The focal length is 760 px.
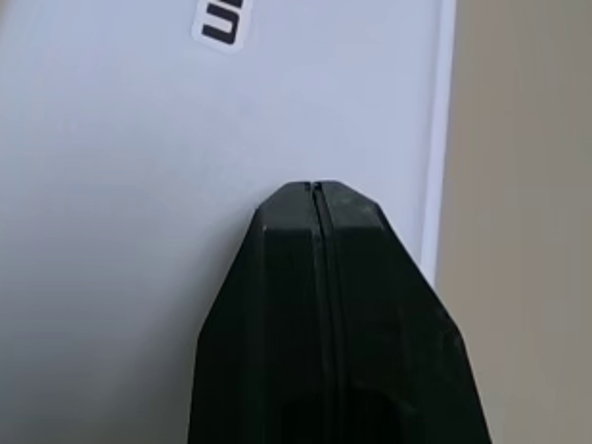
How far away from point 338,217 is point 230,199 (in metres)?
0.021

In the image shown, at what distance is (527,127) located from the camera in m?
0.181

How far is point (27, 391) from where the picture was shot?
103 mm

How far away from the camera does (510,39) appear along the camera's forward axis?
0.190 metres

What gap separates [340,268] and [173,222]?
31mm

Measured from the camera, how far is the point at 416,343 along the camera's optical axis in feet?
0.276

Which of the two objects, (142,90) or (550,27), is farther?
(550,27)

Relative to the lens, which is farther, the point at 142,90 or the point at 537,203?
the point at 537,203

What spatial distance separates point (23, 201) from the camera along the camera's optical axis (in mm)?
108

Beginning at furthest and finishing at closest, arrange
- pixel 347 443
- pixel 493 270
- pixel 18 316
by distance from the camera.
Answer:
pixel 493 270 → pixel 18 316 → pixel 347 443

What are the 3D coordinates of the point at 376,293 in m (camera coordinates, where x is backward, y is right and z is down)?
(-0.090, 0.009, 0.008)

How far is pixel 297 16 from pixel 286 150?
26 mm

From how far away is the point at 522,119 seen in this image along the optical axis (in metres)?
0.182

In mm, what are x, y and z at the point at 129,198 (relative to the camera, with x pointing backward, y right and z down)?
(-112, -25, -4)

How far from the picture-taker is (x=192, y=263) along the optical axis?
11.3 cm

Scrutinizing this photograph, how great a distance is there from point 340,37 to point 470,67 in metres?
0.062

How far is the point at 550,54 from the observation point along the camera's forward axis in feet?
0.624

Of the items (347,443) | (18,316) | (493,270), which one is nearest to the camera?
(347,443)

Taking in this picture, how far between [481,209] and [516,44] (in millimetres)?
47

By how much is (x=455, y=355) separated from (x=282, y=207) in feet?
0.111

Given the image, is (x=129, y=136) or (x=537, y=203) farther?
(x=537, y=203)

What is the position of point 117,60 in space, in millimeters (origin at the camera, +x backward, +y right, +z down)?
(-118, -28, -26)

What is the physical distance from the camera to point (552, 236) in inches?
6.75
